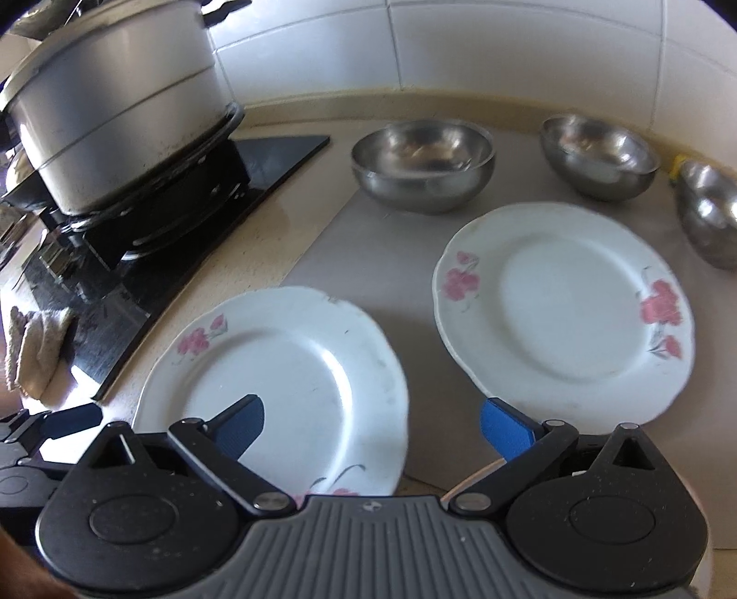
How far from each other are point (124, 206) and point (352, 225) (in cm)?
21.2

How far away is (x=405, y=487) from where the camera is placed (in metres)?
0.148

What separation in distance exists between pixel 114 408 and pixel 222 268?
0.501 feet

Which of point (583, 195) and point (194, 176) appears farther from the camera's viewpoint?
point (194, 176)

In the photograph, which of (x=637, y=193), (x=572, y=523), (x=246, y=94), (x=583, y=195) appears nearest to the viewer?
(x=572, y=523)

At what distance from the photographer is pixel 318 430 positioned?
16.7 cm

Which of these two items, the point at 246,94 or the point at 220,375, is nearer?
the point at 220,375

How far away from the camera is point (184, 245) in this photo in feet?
0.995

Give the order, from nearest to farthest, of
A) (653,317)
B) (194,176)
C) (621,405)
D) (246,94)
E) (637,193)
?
1. (621,405)
2. (653,317)
3. (637,193)
4. (194,176)
5. (246,94)

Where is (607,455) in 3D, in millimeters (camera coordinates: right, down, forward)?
(58, 33, 64)

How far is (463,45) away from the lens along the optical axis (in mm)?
293

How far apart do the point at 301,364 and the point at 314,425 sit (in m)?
0.039

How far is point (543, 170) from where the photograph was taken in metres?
0.280

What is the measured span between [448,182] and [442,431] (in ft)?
0.528

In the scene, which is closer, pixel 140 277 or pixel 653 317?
pixel 653 317

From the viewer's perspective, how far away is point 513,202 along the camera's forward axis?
25.6 cm

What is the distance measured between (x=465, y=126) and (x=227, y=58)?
0.465 meters

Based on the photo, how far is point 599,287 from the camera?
0.607 ft

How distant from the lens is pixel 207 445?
0.074m

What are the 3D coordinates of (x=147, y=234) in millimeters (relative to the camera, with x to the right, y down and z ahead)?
(-237, -91, 300)

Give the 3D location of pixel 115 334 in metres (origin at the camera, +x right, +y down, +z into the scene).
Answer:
(-0.233, 0.013, 0.249)

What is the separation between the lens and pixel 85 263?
1.172ft

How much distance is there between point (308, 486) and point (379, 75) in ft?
1.536
